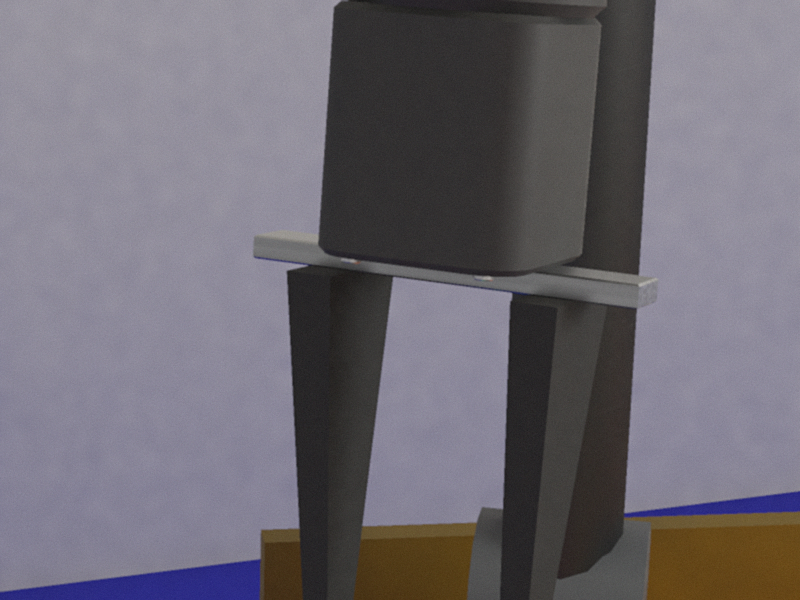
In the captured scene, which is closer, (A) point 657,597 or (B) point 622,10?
(B) point 622,10

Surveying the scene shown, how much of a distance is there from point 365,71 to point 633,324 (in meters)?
0.541

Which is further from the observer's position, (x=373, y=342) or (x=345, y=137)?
(x=373, y=342)

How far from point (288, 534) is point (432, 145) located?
0.754 meters

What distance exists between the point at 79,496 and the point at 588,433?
8.352 feet

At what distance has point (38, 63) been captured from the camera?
10.689 ft

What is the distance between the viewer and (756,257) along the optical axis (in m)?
3.870

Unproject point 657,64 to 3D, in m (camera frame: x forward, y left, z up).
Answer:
(3.684, -0.449, 0.411)

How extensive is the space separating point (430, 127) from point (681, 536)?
800 millimetres

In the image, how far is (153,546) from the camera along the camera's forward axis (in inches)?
139.64

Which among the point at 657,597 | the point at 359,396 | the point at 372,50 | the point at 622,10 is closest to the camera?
the point at 372,50

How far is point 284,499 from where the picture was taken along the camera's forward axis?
3.620 meters

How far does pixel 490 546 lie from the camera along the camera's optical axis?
1.054 meters

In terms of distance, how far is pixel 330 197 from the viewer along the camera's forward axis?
0.498 metres

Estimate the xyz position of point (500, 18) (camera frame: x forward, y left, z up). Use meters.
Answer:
(0.475, -0.023, 0.063)

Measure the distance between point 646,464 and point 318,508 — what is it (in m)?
3.410

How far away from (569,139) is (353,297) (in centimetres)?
6.7

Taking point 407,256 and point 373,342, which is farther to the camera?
point 373,342

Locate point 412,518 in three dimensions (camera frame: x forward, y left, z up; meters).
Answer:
(3.729, -0.022, -0.386)

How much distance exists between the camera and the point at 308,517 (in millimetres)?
529

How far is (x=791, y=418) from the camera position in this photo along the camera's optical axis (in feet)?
13.110

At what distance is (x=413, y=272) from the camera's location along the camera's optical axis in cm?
51.3

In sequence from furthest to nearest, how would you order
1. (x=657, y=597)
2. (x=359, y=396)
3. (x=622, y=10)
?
1. (x=657, y=597)
2. (x=622, y=10)
3. (x=359, y=396)
